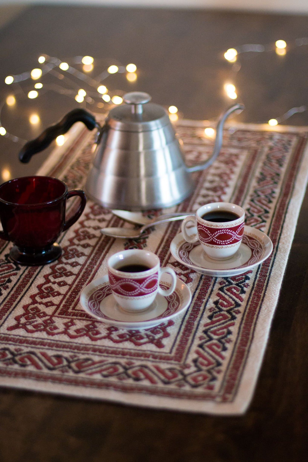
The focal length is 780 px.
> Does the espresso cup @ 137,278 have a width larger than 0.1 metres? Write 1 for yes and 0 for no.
0
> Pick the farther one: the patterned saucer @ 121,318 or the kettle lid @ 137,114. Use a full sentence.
Between the kettle lid @ 137,114 and the patterned saucer @ 121,318, the one that lies farther from the camera is the kettle lid.
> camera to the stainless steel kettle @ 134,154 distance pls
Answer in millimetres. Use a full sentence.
In camera coordinates, the stainless steel kettle @ 134,154 has a depth of 1078 millimetres.
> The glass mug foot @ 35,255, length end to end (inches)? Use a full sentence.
The length of the glass mug foot @ 35,255 is about 2.5 inches.
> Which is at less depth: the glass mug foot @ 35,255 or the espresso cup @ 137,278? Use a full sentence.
Of the glass mug foot @ 35,255 and the espresso cup @ 137,278, nearest the camera position is the espresso cup.
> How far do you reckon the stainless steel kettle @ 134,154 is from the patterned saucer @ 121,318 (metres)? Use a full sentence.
Measured point to point, the stainless steel kettle @ 134,154 and the patterned saucer @ 121,318 are 0.296 metres apart.
